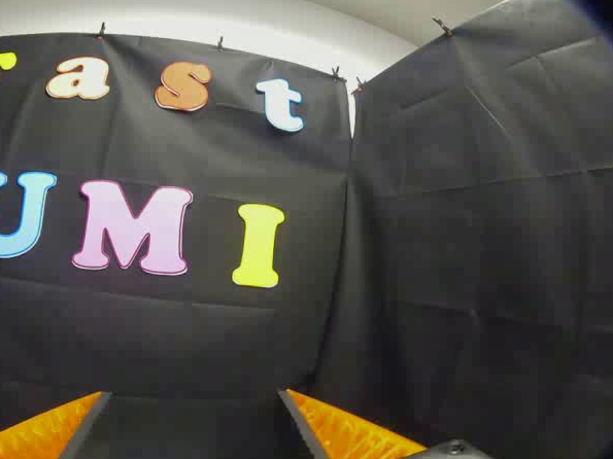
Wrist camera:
Question: Tell me which of the point at (422,258) and the point at (91,249) sits nearer to the lens. Answer in JSON.
Answer: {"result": "point at (91,249)"}

Question: What depth would a depth sensor at the camera report for the point at (61,143)? Report lengths in cm. Answer in JSON.
Answer: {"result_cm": 80.8}

Question: What's the z-distance of the point at (354,379) from the camera? Report lengths in cm. Answer in JSON.
Answer: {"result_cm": 107.8}

Question: Of the point at (193,190) and the point at (316,92), which lies nearer to the camera? Answer in JSON.
Answer: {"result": "point at (193,190)"}

Question: Let me check the distance from the point at (193,190) to the point at (422,258). Report lengths in cm. Answer in JSON.
Answer: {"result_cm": 77.8}

Question: What's the distance from my viewpoint to the point at (197,206)? Report lengths in cm. Answer in JSON.
Answer: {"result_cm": 101.9}

Question: Calculate the distance from the point at (197,206) to the point at (61,143). Report lengths in cm. Answer in JSON.
Answer: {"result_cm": 51.8}

Question: Next, the distance between the point at (316,92) and the point at (91,249). Report lengths in cm. Answer in JSON.
Answer: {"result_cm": 114.6}

